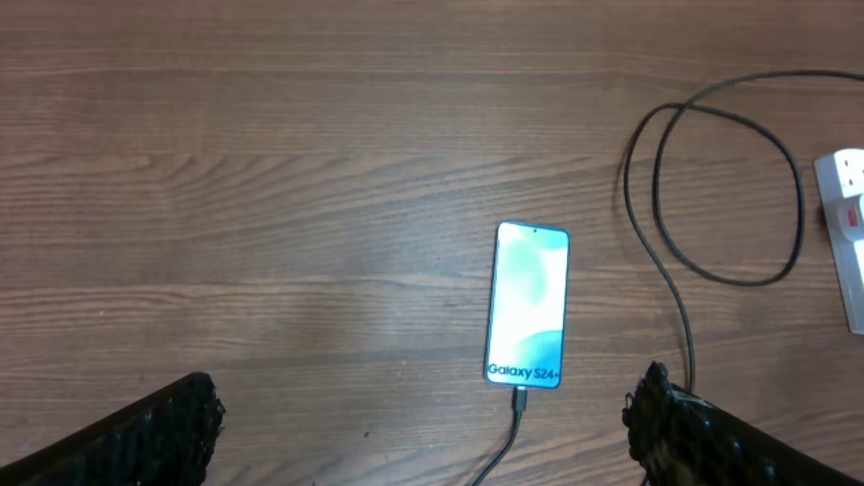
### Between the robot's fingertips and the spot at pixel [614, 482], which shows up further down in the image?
The spot at pixel [614, 482].

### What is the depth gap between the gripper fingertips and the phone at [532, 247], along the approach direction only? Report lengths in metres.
About 0.325m.

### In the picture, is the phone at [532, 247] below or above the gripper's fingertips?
Above.

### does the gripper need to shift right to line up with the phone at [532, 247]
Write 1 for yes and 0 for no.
1

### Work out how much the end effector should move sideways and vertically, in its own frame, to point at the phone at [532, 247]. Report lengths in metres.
Right by 0.100m, down by 0.126m.

